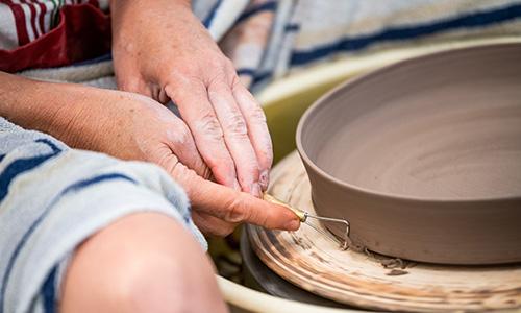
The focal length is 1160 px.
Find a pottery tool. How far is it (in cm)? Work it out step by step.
Position in the image: (308, 215)
Edge pixels: (264, 195), (350, 241)
Size in pixels = sqrt((350 - 264)**2 + (241 - 195)**2) = 98 px
Real size ~ 6.5 cm
Distance from the camera = focal length * real size / size in pixels = 1160 * 6.5 / 98 = 76.9 cm
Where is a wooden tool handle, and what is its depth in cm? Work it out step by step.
Position in the image: (294, 210)
Edge pixels: (264, 194), (306, 218)
Size in pixels = sqrt((306 - 264)**2 + (218 - 194)**2) = 48 px
Real size ~ 3.2 cm
Distance from the camera = focal length * real size / size in pixels = 1160 * 3.2 / 48 = 77.3 cm
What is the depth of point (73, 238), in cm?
60.8
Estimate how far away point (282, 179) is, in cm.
87.7
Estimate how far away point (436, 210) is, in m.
0.709
